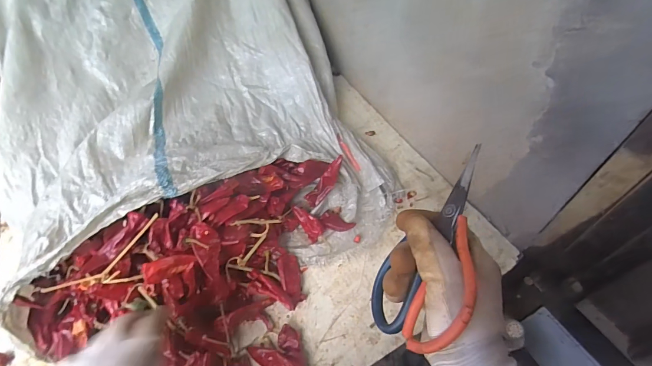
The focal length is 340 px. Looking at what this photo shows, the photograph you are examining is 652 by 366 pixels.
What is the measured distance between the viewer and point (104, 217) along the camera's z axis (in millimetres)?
475

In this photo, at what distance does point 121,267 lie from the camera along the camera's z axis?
1.598 ft

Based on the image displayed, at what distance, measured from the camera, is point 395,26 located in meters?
0.65

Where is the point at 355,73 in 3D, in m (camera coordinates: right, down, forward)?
(0.071, -0.268, 0.830)

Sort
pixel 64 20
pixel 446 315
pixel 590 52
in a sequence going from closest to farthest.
pixel 446 315 < pixel 590 52 < pixel 64 20

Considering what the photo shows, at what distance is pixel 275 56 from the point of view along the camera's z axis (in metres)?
0.72

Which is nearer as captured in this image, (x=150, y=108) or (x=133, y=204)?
(x=133, y=204)

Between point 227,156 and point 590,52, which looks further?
point 227,156

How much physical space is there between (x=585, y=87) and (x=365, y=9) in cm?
44.7

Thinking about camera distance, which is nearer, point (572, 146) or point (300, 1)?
point (572, 146)

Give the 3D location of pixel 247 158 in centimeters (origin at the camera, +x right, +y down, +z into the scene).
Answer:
(-13.2, -4.1, 57.7)

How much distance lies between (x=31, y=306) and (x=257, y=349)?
1.037ft

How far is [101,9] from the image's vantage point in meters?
0.69

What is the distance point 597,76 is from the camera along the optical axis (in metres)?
0.38

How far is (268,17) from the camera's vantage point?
28.40 inches

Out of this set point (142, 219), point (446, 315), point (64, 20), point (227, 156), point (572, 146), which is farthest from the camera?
point (64, 20)

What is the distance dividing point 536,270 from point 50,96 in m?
0.92

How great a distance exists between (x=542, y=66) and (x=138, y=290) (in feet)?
2.02

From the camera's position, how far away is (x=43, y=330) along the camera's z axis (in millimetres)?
477

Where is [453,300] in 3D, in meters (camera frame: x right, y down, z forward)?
(0.088, 0.082, 0.236)

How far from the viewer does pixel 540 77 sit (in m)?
0.44

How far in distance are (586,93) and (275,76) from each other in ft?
1.76

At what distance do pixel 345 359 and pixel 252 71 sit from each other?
0.58 m
